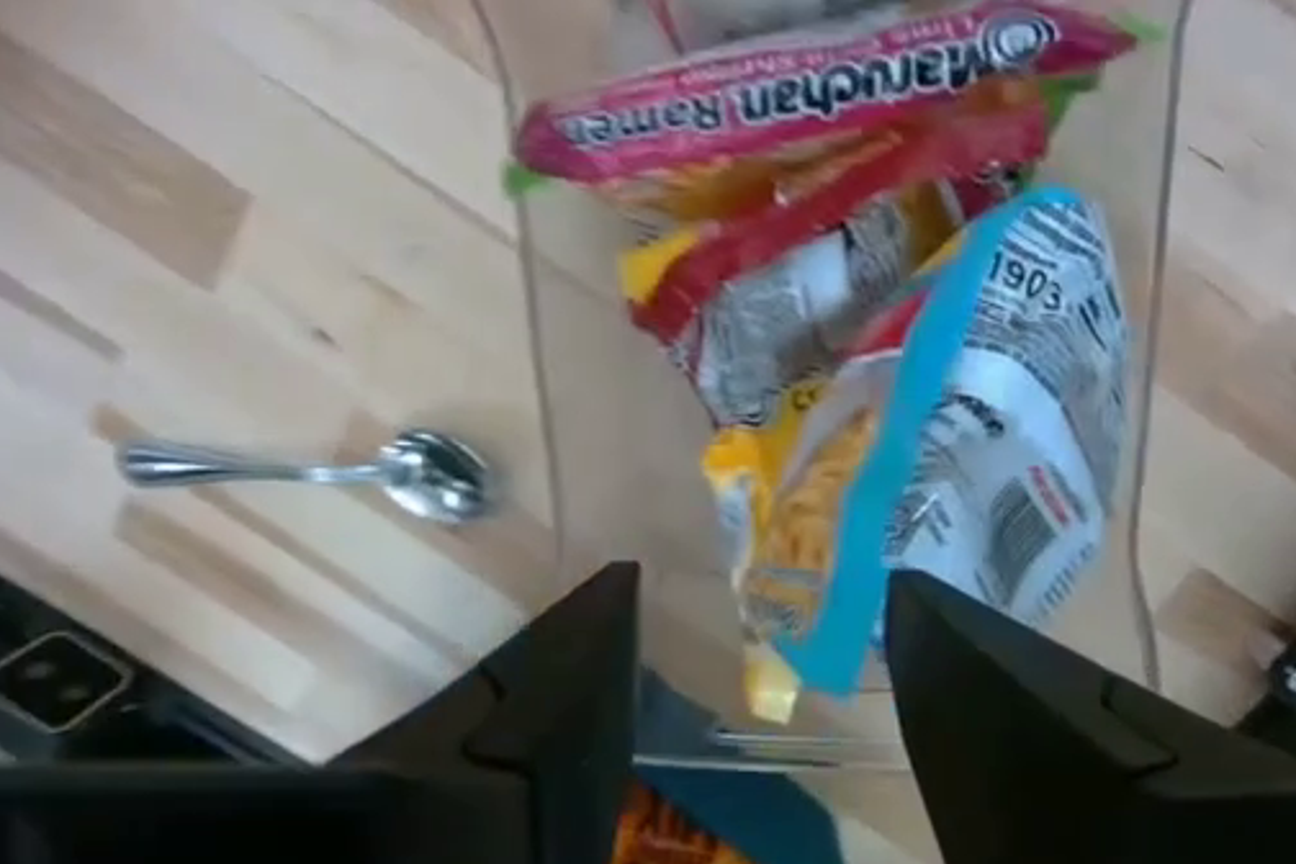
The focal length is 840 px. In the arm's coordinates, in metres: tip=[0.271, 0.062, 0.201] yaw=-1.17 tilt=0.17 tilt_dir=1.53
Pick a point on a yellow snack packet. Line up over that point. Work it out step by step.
Yellow snack packet: pixel (783, 549)
Where the gripper would land: (788, 470)
Gap right in the image ≈ 0.001 m
Gap up in the image ≈ -0.013 m
Image right, in the arm's axes = (cos(yaw), sin(yaw)) = (cos(-1.17), sin(-1.17)) = (0.390, -0.921)
Image up, in the arm's axes = (-sin(yaw), cos(yaw)) = (0.921, 0.390)
Move = gap right × image right + gap up × image up = 0.001 × (0.390, -0.921) + (-0.013) × (0.921, 0.390) = (-0.012, -0.006) m
Target = tip + move = (0.271, 0.062) + (-0.012, -0.006) = (0.259, 0.056) m
Distance to move = √((-0.012)² + (-0.006)²) = 0.013 m
Lined up before the move (within 0.02 m)? 0.013 < 0.02, so yes
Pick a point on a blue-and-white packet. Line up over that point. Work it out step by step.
Blue-and-white packet: pixel (1014, 415)
Where the gripper would land: (788, 470)
Gap right in the image ≈ 0.042 m
Gap up in the image ≈ 0.013 m
Image right, in the arm's axes = (cos(yaw), sin(yaw)) = (cos(-1.17), sin(-1.17)) = (0.390, -0.921)
Image up, in the arm's axes = (-sin(yaw), cos(yaw)) = (0.921, 0.390)
Move = gap right × image right + gap up × image up = 0.042 × (0.390, -0.921) + 0.013 × (0.921, 0.390) = (0.028, -0.034) m
Target = tip + move = (0.271, 0.062) + (0.028, -0.034) = (0.299, 0.028) m
Distance to move = √(0.028² + (-0.034)²) = 0.044 m
Lined up before the move (within 0.02 m)? 0.044 ≥ 0.02, so no
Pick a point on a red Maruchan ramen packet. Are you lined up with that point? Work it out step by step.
Red Maruchan ramen packet: pixel (831, 75)
Where the gripper would land: (788, 470)
Gap right in the image ≈ 0.005 m
Gap up in the image ≈ 0.077 m
Image right, in the arm's axes = (cos(yaw), sin(yaw)) = (cos(-1.17), sin(-1.17)) = (0.390, -0.921)
Image up, in the arm's axes = (-sin(yaw), cos(yaw)) = (0.921, 0.390)
Move = gap right × image right + gap up × image up = 0.005 × (0.390, -0.921) + 0.077 × (0.921, 0.390) = (0.073, 0.025) m
Target = tip + move = (0.271, 0.062) + (0.073, 0.025) = (0.344, 0.087) m
Distance to move = √(0.073² + 0.025²) = 0.077 m
Lined up (within 0.02 m)? 0.077 ≥ 0.02, so no
